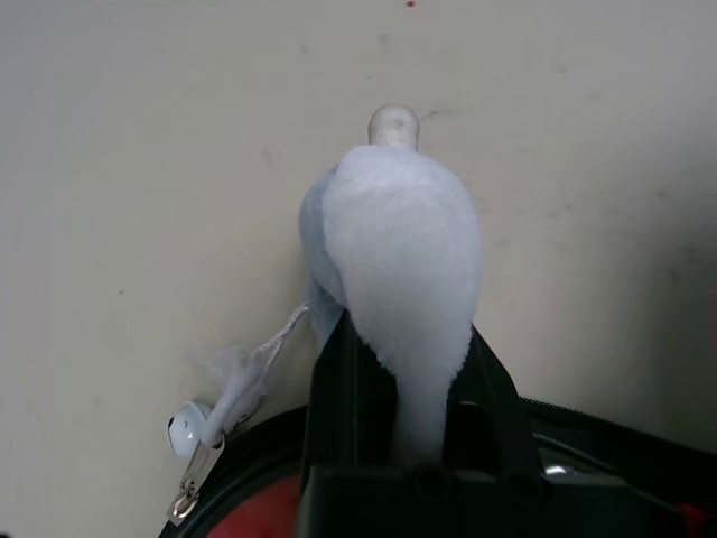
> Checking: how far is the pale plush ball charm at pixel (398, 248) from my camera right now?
about 96 mm
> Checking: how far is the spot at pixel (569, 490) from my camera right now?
about 61 mm
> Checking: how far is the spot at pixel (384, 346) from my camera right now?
about 97 mm
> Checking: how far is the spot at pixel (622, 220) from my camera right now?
about 203 mm
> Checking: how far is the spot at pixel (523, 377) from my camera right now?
about 174 mm
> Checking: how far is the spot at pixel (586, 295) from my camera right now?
about 188 mm
